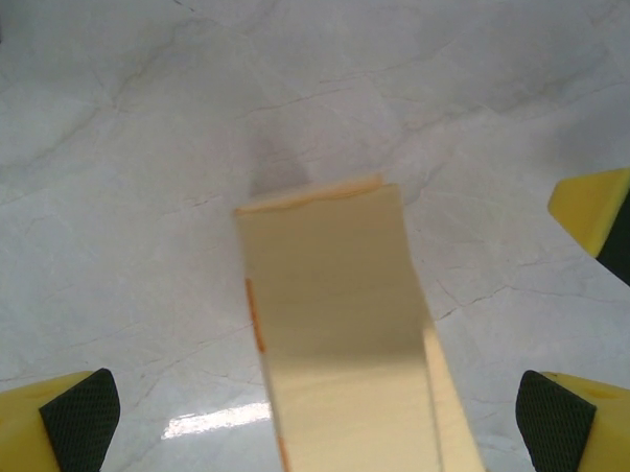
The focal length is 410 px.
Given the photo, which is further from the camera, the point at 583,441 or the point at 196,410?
the point at 196,410

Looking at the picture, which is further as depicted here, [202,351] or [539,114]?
[539,114]

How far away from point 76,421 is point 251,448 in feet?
0.692

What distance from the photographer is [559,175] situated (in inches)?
11.00

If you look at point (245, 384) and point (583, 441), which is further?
point (245, 384)

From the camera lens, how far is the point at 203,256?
0.246 m

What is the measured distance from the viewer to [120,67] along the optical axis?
0.752ft

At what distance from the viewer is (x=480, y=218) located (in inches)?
10.73

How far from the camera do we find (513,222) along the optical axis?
0.909ft

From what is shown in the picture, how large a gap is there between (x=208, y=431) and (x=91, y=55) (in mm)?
233

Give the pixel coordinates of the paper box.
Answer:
(342, 341)

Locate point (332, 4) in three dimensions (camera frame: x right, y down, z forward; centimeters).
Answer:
(1.1, -13.9, 24.5)

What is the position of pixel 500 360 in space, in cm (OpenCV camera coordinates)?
(13.0, 8.7, 28.5)

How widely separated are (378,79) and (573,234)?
0.147m

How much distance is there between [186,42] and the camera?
0.233 metres

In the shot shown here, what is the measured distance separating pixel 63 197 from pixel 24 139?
0.037 metres

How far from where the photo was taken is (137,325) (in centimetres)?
24.4

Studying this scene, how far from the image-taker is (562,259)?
0.937 feet
